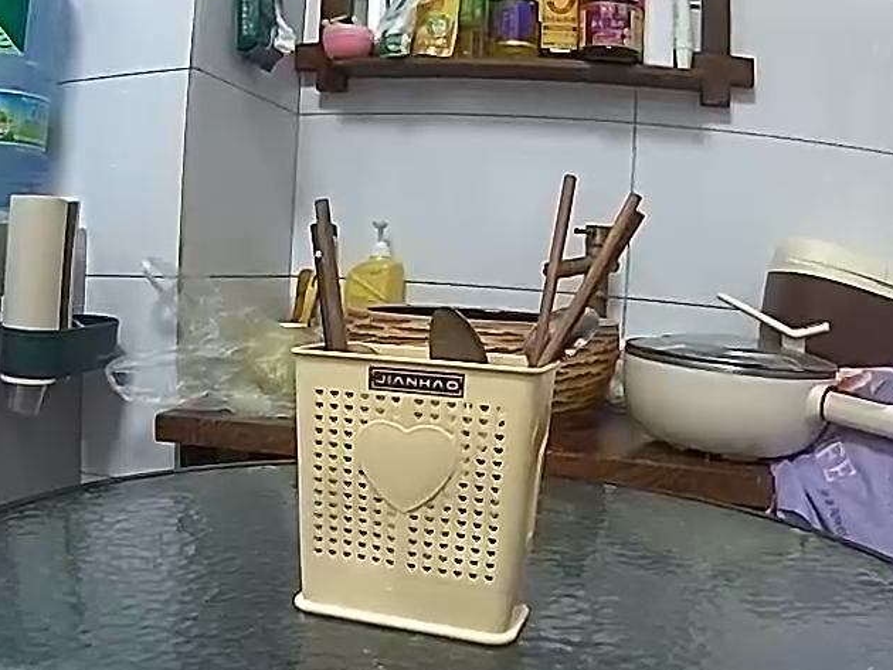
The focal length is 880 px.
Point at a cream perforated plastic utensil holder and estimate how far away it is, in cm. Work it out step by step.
Pixel: (423, 459)
Endpoints: (410, 629), (425, 359)
Apparent span = √((425 - 410)² + (629 - 359)²) = 270 px
Actual span ≈ 15.5 cm
Depth = focal length · actual span / apparent span = 880 · 15.5 / 270 = 50.5 cm
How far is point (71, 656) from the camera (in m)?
0.435
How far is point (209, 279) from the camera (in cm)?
121.9
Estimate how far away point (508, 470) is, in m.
0.458
